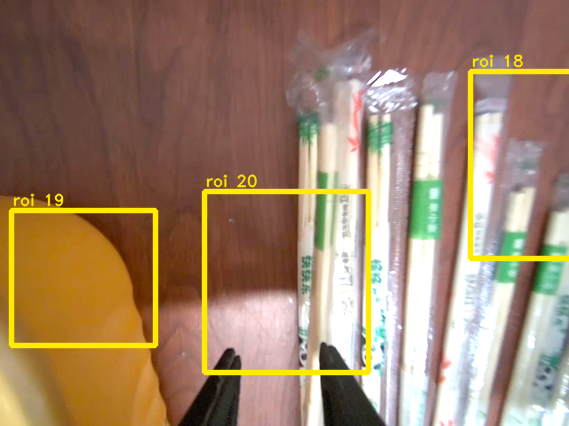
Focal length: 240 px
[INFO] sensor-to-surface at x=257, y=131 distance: 0.105 metres.
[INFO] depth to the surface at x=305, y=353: 0.129 metres.
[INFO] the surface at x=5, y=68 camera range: 0.091 metres.
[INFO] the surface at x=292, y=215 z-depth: 0.114 metres.
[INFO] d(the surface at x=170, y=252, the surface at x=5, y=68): 0.090 metres.
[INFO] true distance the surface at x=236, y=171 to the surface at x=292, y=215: 0.033 metres.
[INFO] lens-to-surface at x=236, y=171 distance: 0.108 metres.
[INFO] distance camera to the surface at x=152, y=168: 0.104 metres.
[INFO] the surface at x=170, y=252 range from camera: 0.111 metres.
